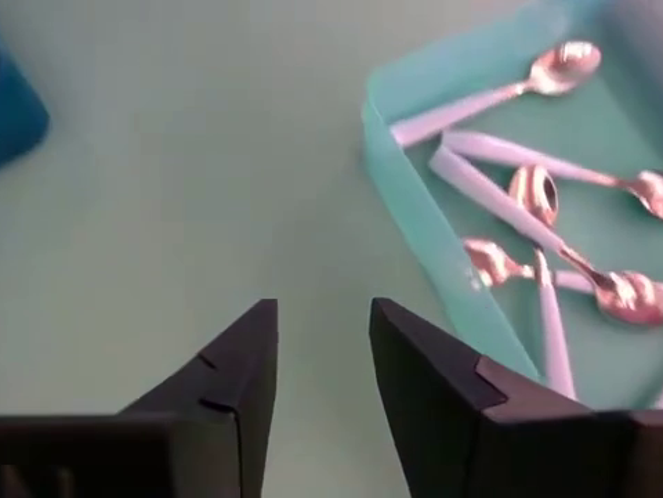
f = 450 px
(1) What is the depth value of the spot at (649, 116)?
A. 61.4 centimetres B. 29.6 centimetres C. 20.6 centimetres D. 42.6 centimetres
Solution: B
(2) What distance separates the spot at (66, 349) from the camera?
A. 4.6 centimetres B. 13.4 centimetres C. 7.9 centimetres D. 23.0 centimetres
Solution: D
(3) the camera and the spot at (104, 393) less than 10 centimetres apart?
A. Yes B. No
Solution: B
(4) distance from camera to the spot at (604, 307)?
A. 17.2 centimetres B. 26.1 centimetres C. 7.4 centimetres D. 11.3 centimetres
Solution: B
